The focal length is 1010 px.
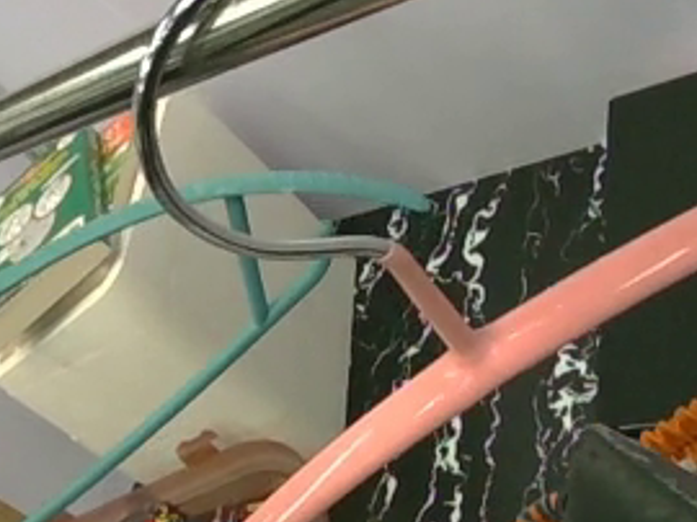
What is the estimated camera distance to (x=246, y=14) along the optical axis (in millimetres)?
127

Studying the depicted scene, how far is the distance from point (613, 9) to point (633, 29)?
0.025 meters

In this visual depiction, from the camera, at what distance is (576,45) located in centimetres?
84.8

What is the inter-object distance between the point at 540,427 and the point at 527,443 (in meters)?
0.015

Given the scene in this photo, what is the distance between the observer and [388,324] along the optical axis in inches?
37.71

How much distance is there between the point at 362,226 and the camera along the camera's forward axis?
1.082 metres

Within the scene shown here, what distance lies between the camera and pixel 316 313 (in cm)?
94.8

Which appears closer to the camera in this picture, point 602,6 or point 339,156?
point 602,6

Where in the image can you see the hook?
(143, 109)

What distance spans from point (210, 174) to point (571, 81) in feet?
1.043

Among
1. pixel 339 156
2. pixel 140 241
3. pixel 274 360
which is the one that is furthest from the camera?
pixel 339 156

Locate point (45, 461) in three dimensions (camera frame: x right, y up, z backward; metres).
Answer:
(-0.320, -0.210, -1.034)

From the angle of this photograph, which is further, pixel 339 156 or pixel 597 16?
pixel 339 156

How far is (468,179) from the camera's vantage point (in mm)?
1015

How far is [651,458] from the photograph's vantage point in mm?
125

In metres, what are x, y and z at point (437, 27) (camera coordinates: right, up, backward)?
(0.073, 0.195, -0.866)

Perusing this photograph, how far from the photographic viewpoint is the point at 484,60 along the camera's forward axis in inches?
34.77

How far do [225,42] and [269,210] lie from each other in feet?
2.693
